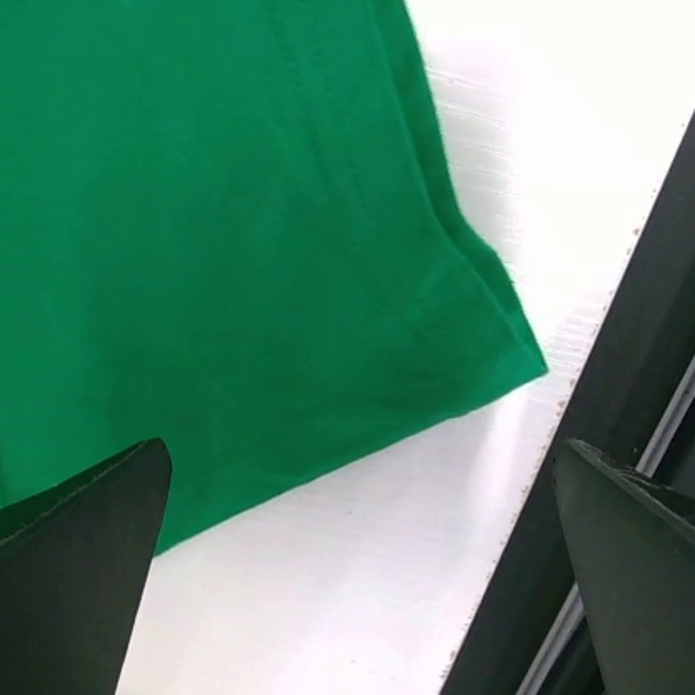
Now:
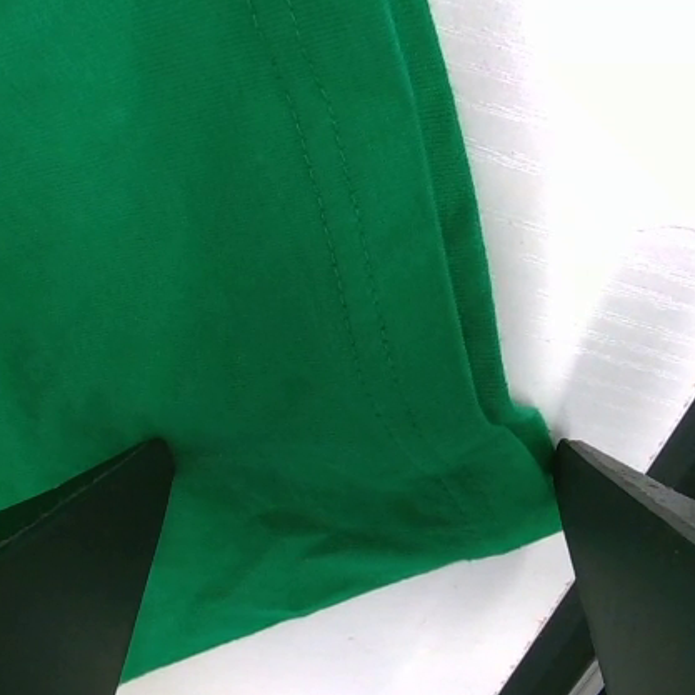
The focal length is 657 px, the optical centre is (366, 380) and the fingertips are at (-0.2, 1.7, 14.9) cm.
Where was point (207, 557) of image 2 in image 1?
[219, 421]
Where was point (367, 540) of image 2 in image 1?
[359, 399]
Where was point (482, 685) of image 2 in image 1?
[476, 565]
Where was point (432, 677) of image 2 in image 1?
[430, 553]
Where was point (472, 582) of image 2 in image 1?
[458, 441]
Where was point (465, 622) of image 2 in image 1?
[456, 488]
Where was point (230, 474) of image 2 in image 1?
[235, 336]
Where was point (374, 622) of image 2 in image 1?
[373, 489]
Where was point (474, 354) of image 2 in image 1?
[427, 175]
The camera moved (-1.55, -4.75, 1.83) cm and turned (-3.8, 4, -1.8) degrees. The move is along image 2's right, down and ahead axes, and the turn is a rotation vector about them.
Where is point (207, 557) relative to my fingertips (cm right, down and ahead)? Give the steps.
Same point in image 1: (219, 421)
Lens distortion: small
With the camera's turn undone = (219, 421) rotated by (3.8, -4, 1.8) degrees = (170, 372)
Disparity in y = 372 - 557 = -185 px
Pixels from centre = 372 - 380 = -8 px
Depth = (focal length · move down - pixels from centre · move ahead) / disparity = (657 · (-4.75) - (-8) · 1.83) / (-185) = (-3120.75 - (-14.64)) / (-185) = -3106.11 / (-185) = 16.8 cm
Right of the camera = (x - centre x) · depth / focal length = (207 - 366) · 16.8 / 657 = -4.1 cm
Down from the camera = (y - centre y) · depth / focal length = (557 - 380) · 16.8 / 657 = 4.5 cm
From the fingertips = (right, down, depth) - fingertips = (-4.1, 4.5, 16.8) - (-0.2, 1.7, 14.9) = (-3.9, 2.8, 1.9) cm
If I closed now, would that point be between the fingertips? no
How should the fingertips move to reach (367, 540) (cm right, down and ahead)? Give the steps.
Same point in image 1: (359, 399)
Lens distortion: small
With the camera's turn undone = (359, 399) rotated by (3.8, -4, 1.8) degrees = (313, 354)
Disparity in y = 354 - 540 = -186 px
Pixels from centre = 354 - 380 = -26 px
Depth = (focal length · move down - pixels from centre · move ahead) / disparity = (657 · (-4.75) - (-26) · 1.83) / (-186) = (-3120.75 - (-47.58)) / (-186) = -3073.17 / (-186) = 16.5 cm
Right of the camera = (x - centre x) · depth / focal length = (367 - 366) · 16.5 / 657 = 0.0 cm
Down from the camera = (y - centre y) · depth / focal length = (540 - 380) · 16.5 / 657 = 4.0 cm
From the fingertips = (right, down, depth) - fingertips = (0.0, 4.0, 16.5) - (-0.2, 1.7, 14.9) = (0.2, 2.3, 1.6) cm
If I closed now, would that point be between the fingertips? no
